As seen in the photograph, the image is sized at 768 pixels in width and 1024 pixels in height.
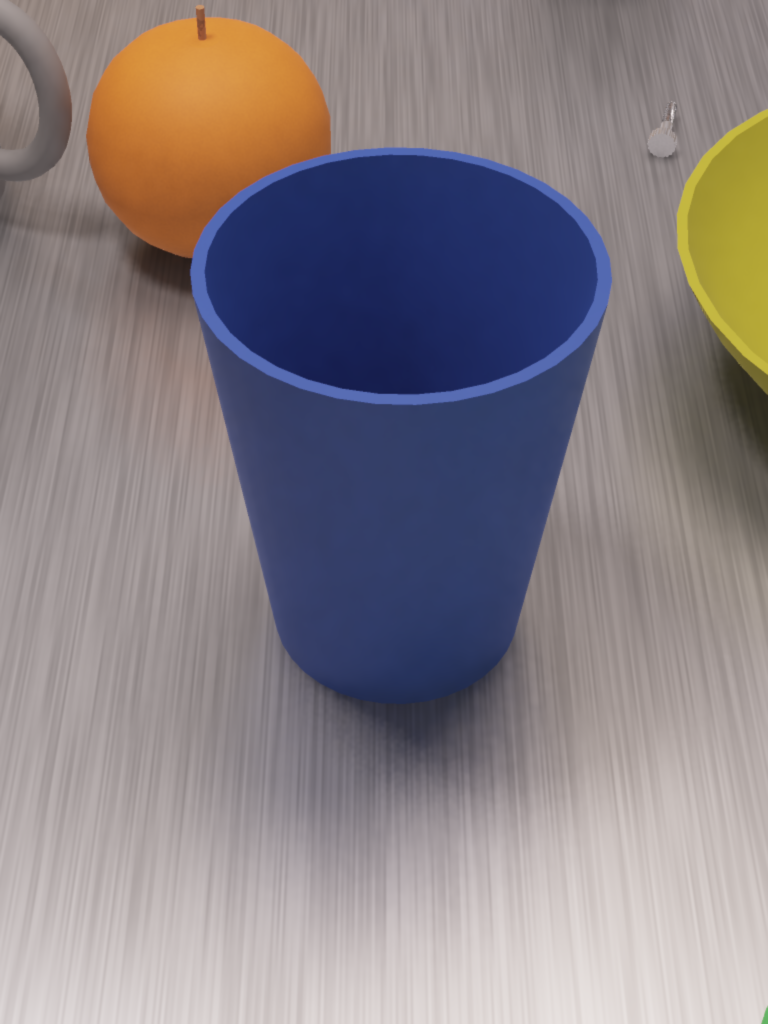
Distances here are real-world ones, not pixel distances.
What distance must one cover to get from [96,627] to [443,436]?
136 mm

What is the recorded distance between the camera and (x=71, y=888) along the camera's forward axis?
0.388 m

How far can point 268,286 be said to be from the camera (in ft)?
1.322

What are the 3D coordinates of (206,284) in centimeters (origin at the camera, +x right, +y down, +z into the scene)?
(-3.8, -4.8, 36.6)

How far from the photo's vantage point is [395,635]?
15.80 inches

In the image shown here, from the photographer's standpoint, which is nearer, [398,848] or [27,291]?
[398,848]

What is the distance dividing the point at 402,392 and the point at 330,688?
77 mm

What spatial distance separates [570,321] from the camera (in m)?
0.389

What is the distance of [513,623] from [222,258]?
0.383 feet

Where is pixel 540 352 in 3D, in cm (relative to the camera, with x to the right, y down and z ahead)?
(3.7, -3.8, 40.7)

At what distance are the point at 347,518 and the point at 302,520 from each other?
1.3 centimetres

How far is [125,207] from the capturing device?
1.709 feet

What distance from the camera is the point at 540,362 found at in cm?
34.7

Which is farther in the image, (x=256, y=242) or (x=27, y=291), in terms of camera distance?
(x=27, y=291)

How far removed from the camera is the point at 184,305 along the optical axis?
0.535 m

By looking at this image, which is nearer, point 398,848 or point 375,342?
point 398,848

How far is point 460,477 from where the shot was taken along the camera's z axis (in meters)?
0.358

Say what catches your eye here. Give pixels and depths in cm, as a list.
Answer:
- bolt (664, 134): 58.7 cm
